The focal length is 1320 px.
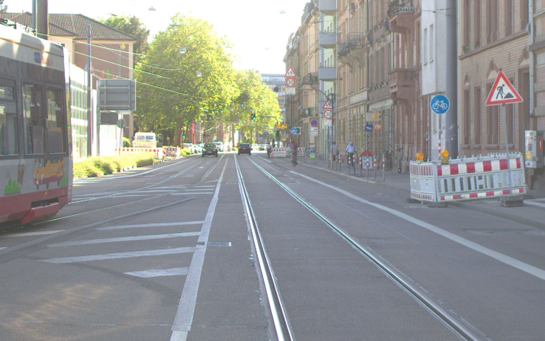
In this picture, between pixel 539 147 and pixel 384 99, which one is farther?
pixel 384 99

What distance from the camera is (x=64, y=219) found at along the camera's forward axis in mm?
24840

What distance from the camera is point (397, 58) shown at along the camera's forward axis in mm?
73683

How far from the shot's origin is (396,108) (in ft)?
247

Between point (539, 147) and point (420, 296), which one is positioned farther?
point (539, 147)

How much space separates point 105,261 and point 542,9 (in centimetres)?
2352

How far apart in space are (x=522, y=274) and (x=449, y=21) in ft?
120

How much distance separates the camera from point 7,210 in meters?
19.6

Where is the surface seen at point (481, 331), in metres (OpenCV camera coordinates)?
(1.71, 1.31, 10.83)

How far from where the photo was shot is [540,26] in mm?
37012

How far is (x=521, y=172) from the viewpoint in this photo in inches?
1248

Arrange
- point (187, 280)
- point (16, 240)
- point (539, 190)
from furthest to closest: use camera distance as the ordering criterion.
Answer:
point (539, 190), point (16, 240), point (187, 280)

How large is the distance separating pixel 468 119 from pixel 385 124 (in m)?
30.2

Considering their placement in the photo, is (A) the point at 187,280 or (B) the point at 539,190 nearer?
(A) the point at 187,280

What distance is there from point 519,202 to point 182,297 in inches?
667

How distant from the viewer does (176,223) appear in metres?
23.9

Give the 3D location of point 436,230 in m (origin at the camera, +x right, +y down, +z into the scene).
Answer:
(2.81, 1.02, 22.64)

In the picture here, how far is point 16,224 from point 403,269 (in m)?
8.40

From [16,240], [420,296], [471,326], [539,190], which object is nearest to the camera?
[471,326]

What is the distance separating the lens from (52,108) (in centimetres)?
2284

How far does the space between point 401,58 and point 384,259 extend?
55545 millimetres

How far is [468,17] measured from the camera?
49.4 m

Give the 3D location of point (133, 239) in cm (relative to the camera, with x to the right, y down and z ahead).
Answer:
(-207, 102, 1972)
